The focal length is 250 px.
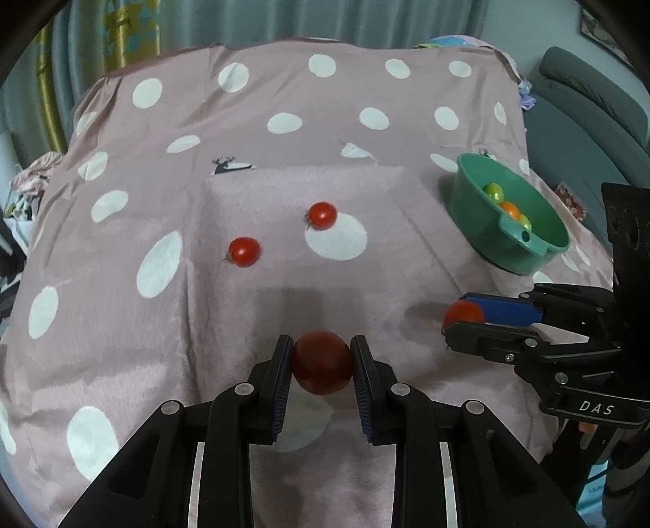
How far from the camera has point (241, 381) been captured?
0.167 meters

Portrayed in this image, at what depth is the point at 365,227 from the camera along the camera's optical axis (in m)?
0.280

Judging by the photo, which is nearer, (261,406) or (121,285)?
(261,406)

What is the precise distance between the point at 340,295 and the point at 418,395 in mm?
155

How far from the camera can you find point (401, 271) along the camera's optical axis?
245 mm

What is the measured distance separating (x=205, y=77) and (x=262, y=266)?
1.476 feet

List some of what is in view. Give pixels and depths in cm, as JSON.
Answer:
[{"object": "dark red cherry tomato", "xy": [322, 362], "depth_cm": 10.1}, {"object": "pink polka-dot cloth", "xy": [122, 325], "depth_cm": 17.2}, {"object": "green bowl", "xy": [479, 228], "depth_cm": 25.0}]

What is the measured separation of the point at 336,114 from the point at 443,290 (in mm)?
432

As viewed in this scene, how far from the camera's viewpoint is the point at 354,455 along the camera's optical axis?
0.399 feet

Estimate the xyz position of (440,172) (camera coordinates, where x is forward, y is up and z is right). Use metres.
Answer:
(0.392, 0.192, 0.215)

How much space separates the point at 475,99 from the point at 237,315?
2.399 ft

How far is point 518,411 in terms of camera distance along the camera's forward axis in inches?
5.82

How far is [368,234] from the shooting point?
10.74 inches

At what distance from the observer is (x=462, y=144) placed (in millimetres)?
479

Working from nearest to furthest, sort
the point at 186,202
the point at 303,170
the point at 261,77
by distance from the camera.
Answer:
the point at 186,202
the point at 303,170
the point at 261,77

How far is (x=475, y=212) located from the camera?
0.809 ft

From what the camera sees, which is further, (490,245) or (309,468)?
(490,245)

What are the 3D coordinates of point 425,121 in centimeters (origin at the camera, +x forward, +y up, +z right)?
(48.0, 37.5, 24.8)
